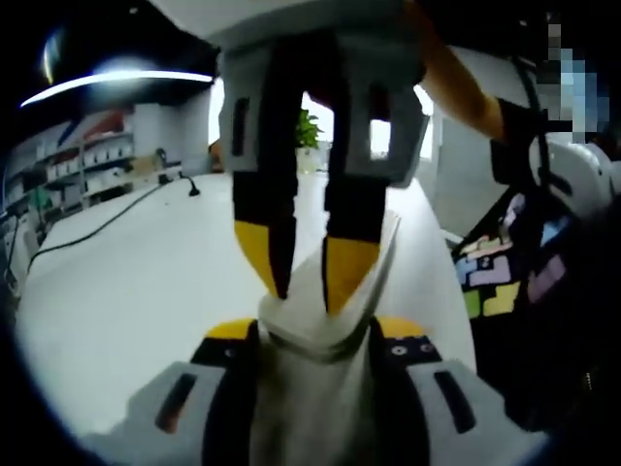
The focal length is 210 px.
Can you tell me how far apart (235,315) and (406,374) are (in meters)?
0.115

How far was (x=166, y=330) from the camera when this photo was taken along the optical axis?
9.9 cm

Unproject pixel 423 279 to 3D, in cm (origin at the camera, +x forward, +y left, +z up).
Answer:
(17.0, -10.2, -4.6)

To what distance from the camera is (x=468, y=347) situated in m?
0.090

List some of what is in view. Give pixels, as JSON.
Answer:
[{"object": "white desk", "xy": [126, 301]}, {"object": "black cable", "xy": [94, 232]}]

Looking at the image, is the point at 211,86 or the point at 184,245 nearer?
the point at 184,245

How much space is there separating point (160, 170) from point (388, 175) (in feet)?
10.462

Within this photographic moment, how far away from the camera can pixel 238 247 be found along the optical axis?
22.5 cm

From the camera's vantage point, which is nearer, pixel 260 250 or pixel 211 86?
pixel 260 250

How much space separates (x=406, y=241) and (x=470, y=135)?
2.267 meters

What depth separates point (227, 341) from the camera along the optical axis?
0.250 feet

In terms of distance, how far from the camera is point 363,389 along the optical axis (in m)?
0.077

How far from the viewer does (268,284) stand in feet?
0.345

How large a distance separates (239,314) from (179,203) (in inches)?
17.29

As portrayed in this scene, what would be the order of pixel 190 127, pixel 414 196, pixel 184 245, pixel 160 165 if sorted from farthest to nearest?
1. pixel 190 127
2. pixel 160 165
3. pixel 414 196
4. pixel 184 245

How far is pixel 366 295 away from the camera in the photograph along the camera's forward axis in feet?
0.420

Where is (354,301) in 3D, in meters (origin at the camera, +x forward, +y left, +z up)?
(0.122, -0.024, -0.045)

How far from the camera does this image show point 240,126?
0.077m
